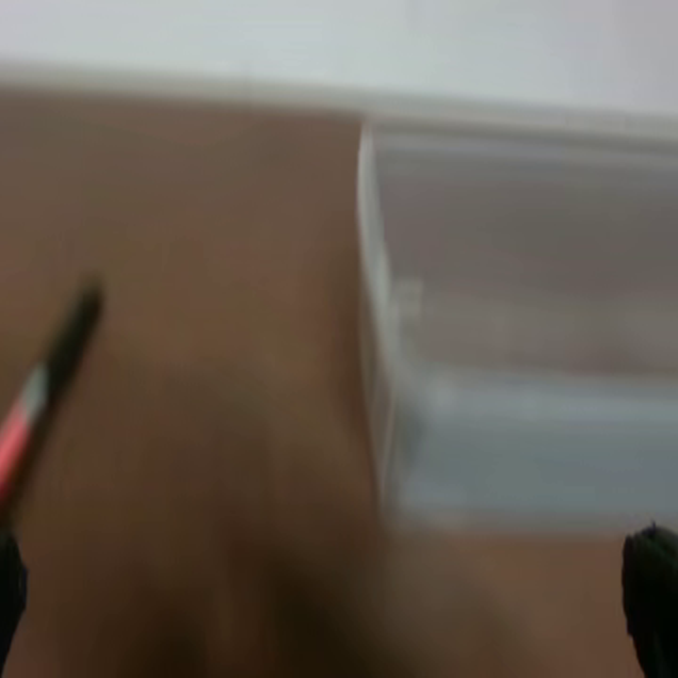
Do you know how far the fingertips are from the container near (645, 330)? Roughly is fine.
approximately 13 inches
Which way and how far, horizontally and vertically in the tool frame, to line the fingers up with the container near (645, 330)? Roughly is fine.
8 inches to the right, 3 inches down
